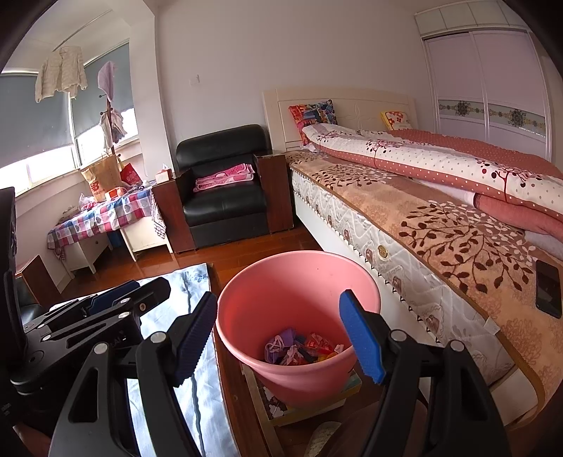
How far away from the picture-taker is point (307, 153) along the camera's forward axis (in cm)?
157.6

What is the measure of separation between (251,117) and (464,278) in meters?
2.026

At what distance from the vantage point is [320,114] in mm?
1658

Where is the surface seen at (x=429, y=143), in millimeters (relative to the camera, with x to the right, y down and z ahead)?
(945, -602, 1034)

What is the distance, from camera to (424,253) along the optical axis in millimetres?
389

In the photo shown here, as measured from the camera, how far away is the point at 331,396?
0.302 m

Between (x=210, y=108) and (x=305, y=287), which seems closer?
(x=305, y=287)

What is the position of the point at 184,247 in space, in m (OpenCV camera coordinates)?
(-0.692, 0.060, 1.473)

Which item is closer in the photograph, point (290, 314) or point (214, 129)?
point (290, 314)

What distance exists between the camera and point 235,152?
172.0cm

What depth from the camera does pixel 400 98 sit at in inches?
70.71

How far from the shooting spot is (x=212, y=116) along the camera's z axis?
1720 mm

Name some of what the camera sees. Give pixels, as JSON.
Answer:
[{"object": "dark phone", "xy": [548, 288]}]

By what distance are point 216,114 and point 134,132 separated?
0.878 metres

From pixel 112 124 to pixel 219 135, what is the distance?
1071 millimetres

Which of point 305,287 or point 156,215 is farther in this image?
point 156,215

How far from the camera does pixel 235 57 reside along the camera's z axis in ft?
4.882

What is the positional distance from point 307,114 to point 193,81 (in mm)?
1133
